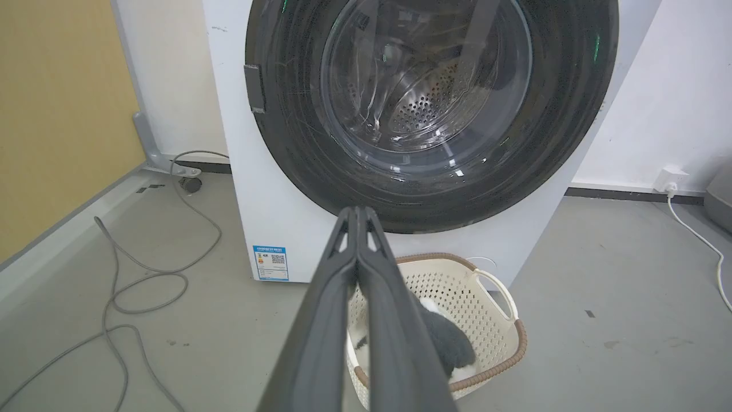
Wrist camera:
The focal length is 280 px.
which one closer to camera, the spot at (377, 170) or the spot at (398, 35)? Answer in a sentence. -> Of the two, the spot at (377, 170) and the spot at (398, 35), the one nearest the camera is the spot at (398, 35).
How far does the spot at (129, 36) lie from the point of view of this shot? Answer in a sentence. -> The distance from the camera to the spot at (129, 36) is 0.824 m.
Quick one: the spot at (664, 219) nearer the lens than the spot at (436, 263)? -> nope
